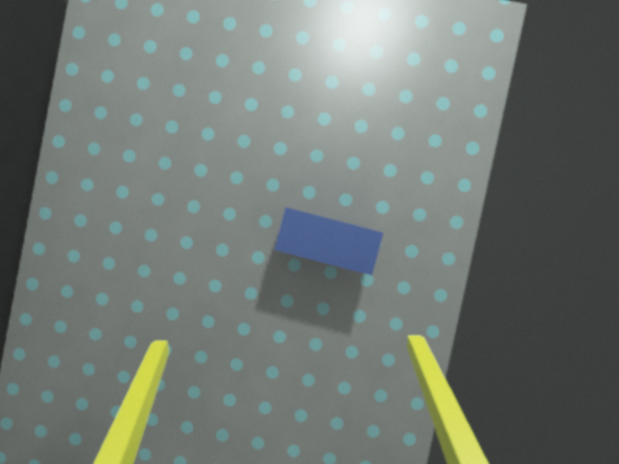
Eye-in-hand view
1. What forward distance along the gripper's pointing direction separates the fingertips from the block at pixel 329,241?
I'd say 217 mm.
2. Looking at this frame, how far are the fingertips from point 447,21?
It's 425 mm.
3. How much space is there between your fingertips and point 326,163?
Point 326,163 is 319 mm away.
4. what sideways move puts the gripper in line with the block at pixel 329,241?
Probably 41 mm right.
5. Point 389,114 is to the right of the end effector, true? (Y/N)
Y
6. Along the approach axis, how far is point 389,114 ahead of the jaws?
Roughly 333 mm ahead of the tips.
